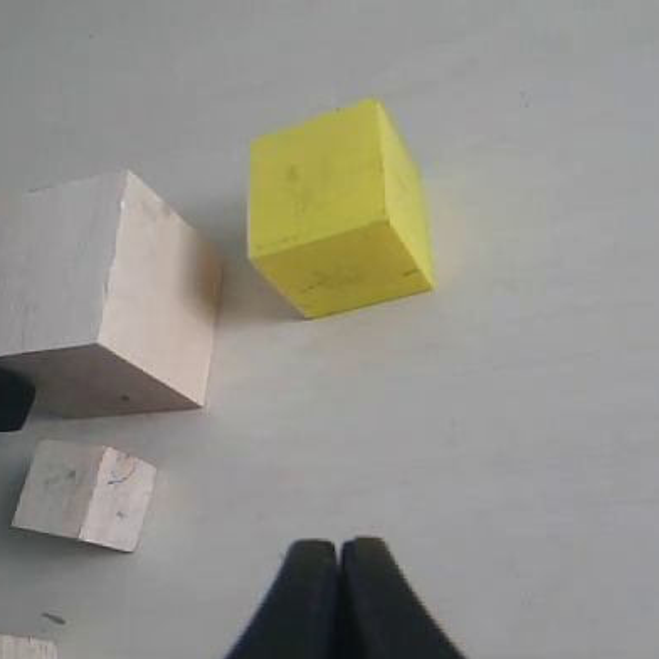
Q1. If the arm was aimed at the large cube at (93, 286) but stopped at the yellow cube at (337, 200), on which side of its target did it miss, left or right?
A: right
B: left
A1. A

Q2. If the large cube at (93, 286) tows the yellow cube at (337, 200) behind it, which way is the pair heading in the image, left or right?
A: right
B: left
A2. B

